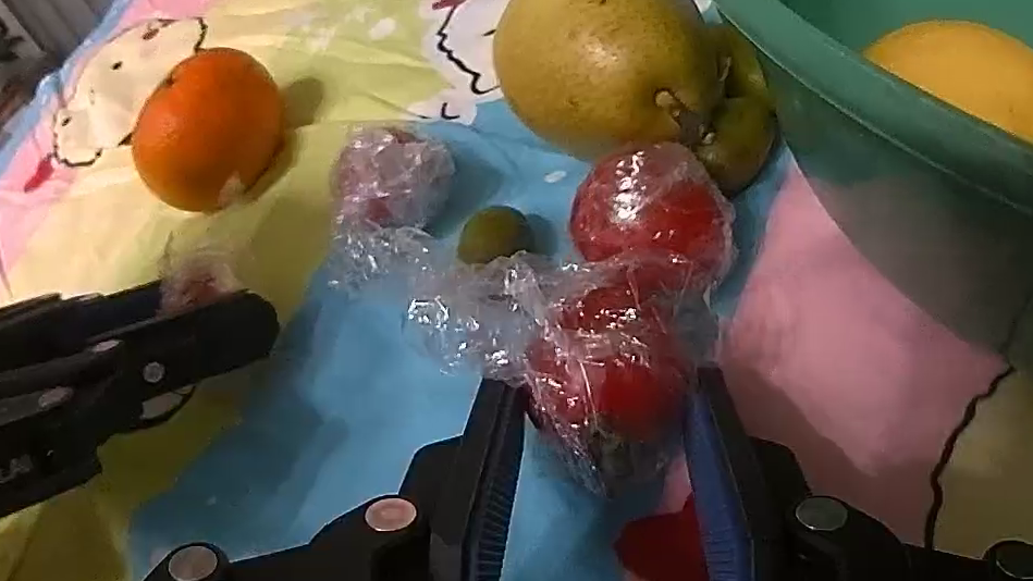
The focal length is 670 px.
Prompt: If the orange at <210, 126> were moved halfway toward the red fruit at <651, 200>, would it then be left of the red fruit at <651, 200> in the camera's view?
Response: Yes

Prompt: If the red fruit at <651, 200> had been mistakenly moved to exactly where the orange at <210, 126> is, which way would it need to go back in the image, left or right?
Response: Right

